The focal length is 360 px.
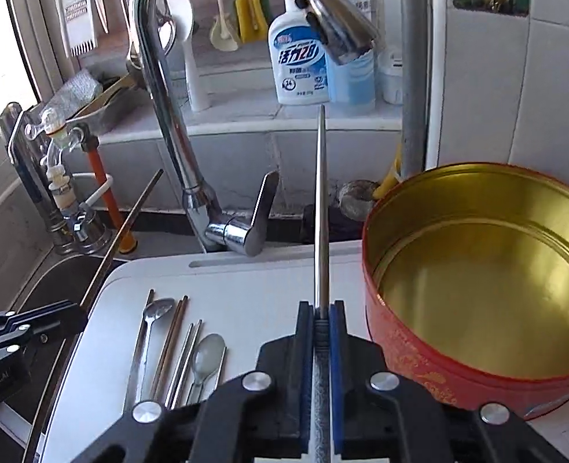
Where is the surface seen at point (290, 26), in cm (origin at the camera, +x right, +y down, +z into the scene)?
(0.2, -26.8, 41.0)

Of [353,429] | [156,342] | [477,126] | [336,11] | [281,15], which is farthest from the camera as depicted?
[281,15]

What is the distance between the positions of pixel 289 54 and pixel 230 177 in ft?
0.671

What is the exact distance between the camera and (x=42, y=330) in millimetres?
163

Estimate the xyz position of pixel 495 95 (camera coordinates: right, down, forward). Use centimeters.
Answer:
(21.1, -13.8, 29.3)

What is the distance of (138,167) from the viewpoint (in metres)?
0.575

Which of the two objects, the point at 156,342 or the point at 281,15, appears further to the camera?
the point at 281,15

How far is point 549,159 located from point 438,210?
15.2 centimetres

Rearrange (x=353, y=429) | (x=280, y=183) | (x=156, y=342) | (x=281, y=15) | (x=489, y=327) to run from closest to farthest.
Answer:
1. (x=353, y=429)
2. (x=489, y=327)
3. (x=156, y=342)
4. (x=281, y=15)
5. (x=280, y=183)

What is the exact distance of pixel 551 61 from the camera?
0.244 m

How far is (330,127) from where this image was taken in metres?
0.441

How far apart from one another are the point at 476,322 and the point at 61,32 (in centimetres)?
84.5

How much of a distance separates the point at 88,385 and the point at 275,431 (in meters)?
0.353

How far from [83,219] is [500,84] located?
1.602 ft

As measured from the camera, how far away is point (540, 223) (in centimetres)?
34.7

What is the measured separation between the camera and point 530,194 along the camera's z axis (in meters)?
0.339

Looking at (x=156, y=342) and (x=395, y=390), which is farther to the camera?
(x=156, y=342)

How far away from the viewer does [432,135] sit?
353 mm

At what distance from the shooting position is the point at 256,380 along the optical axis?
81 mm

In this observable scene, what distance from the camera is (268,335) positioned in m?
0.341

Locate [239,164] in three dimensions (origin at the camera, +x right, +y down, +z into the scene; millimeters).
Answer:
(-68, -98, 518)

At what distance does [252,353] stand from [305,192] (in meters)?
0.269

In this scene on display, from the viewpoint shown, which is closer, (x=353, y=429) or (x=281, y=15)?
(x=353, y=429)
